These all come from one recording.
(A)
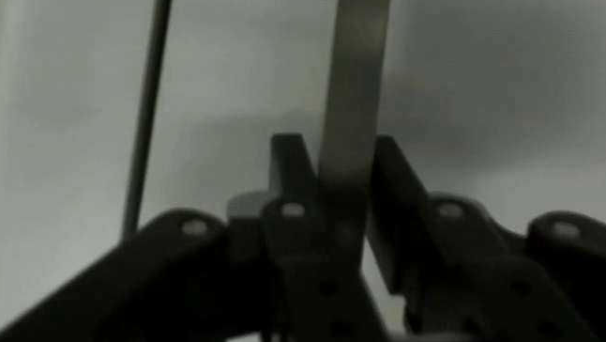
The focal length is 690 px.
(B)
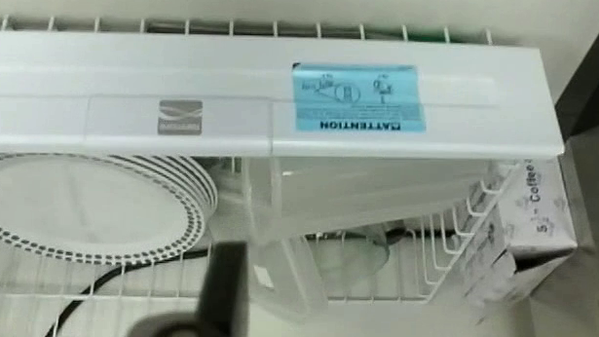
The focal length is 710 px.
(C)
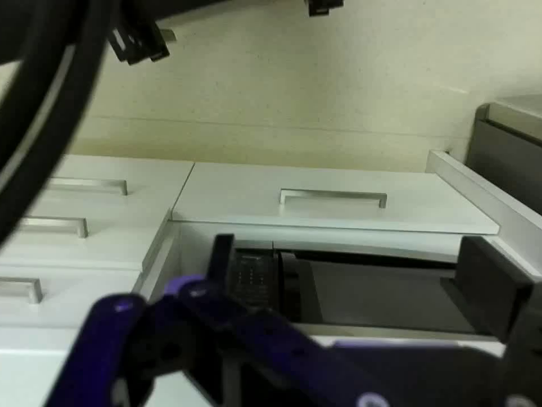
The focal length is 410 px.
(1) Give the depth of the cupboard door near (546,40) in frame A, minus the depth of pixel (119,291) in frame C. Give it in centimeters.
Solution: -35.5cm
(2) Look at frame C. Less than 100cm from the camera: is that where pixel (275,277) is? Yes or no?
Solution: yes
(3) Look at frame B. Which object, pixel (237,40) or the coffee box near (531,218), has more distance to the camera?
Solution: the coffee box near (531,218)
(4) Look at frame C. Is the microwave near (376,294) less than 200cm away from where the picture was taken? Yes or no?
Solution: yes
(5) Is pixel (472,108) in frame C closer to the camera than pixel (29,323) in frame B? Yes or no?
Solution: no
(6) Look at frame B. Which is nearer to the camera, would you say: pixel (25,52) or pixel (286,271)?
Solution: pixel (25,52)
